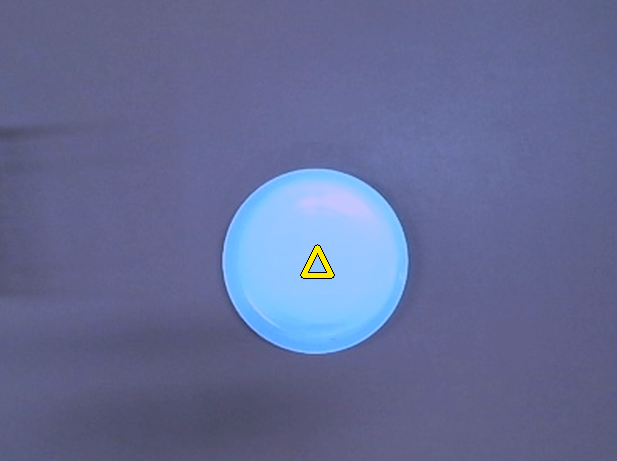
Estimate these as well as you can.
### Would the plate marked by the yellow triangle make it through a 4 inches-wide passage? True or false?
false

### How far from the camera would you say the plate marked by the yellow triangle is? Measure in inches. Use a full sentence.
In camera coordinates, the plate marked by the yellow triangle has a depth of 24.2 inches.

